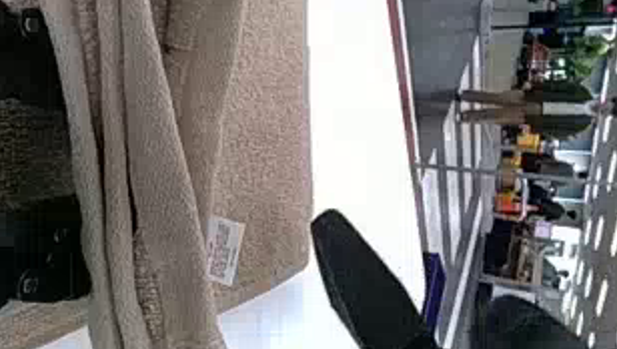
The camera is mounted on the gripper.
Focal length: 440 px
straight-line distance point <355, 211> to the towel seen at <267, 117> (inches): 8.4
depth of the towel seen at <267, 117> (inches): 13.1
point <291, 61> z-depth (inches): 13.8
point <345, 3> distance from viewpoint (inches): 16.6
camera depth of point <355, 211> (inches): 19.9
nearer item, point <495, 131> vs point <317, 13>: point <317, 13>
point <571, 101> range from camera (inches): 159.9
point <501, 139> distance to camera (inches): 342.1
